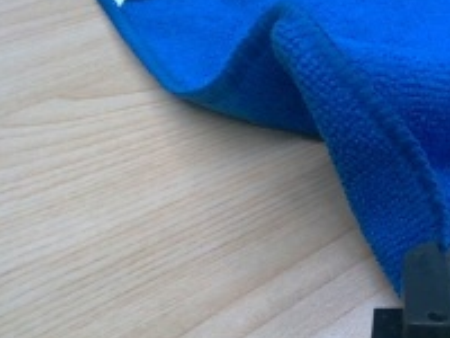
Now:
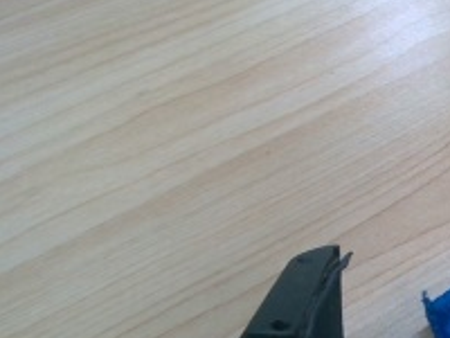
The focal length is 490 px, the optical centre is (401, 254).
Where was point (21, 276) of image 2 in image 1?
out of view
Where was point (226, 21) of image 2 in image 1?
out of view
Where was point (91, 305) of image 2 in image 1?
out of view
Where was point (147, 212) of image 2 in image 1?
out of view
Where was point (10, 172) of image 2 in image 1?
out of view
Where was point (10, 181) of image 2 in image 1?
out of view
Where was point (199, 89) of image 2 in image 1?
out of view
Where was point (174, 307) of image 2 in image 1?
out of view
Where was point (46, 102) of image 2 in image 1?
out of view
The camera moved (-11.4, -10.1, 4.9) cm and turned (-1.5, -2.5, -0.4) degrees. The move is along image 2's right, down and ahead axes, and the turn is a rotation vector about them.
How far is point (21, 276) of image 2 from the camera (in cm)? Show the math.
Match in image 1: out of view, so can't triangulate
Depth ≈ 13.7 cm
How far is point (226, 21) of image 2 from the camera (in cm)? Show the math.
Match in image 1: out of view, so can't triangulate
Depth ≈ 19.1 cm
